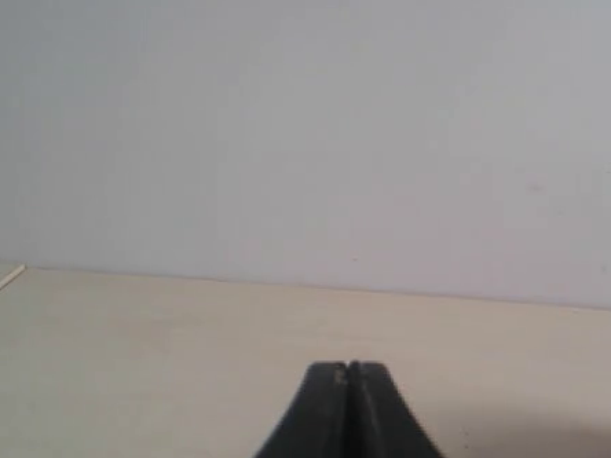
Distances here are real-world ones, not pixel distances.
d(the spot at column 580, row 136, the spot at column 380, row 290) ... 8.9 in
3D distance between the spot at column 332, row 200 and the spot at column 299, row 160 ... 1.9 in
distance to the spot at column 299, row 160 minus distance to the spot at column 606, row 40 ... 3.2 in
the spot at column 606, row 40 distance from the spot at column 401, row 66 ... 6.2 in
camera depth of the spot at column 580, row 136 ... 21.6 in
